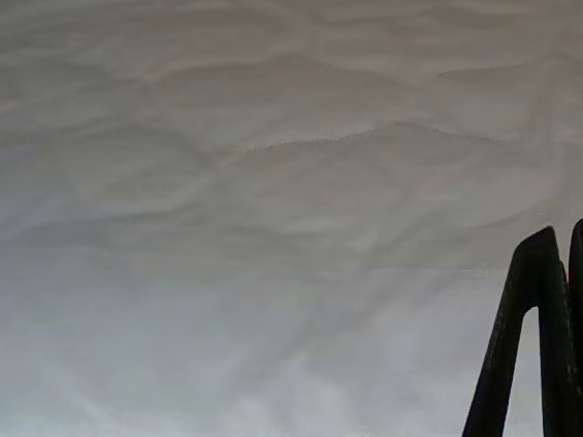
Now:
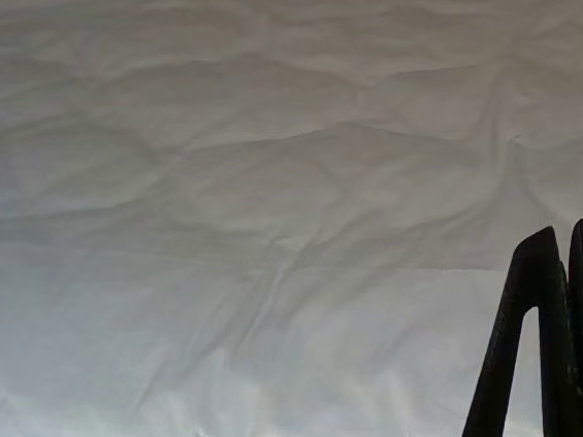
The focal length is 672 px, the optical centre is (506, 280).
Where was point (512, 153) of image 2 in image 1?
[569, 152]
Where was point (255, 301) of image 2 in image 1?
[326, 303]
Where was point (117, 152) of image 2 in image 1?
[168, 154]
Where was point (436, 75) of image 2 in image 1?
[483, 75]
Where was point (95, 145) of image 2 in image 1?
[145, 147]
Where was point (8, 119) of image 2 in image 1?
[54, 121]
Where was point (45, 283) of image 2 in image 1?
[110, 287]
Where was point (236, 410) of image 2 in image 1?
[315, 414]
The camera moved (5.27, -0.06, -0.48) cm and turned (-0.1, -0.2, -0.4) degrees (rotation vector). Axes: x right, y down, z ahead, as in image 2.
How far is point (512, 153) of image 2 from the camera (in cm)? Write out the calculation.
Same point in image 1: (569, 152)
Lens distortion: small
Without the rotation = (569, 152) rotated by (0.1, 0.2, 0.4) degrees = (572, 151)
Shift in x = 572 - 512 = 60 px
Pixels from centre = 572 - 506 = 66 px
Depth = (focal length · move right - pixels from centre · move ahead) / shift = (672 · 5.27 - 66 · (-0.48)) / 60 = (3541.44 - (-31.68)) / 60 = 3573.12 / 60 = 59.6 cm
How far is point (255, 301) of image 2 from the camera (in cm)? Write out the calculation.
Same point in image 1: (326, 303)
Lens distortion: small
Without the rotation = (326, 303) rotated by (0.1, 0.2, 0.4) degrees = (328, 301)
Shift in x = 328 - 255 = 73 px
Pixels from centre = 328 - 506 = -178 px
Depth = (focal length · move right - pixels from centre · move ahead) / shift = (672 · 5.27 - (-178) · (-0.48)) / 73 = (3541.44 - 85.44) / 73 = 3456 / 73 = 47.3 cm
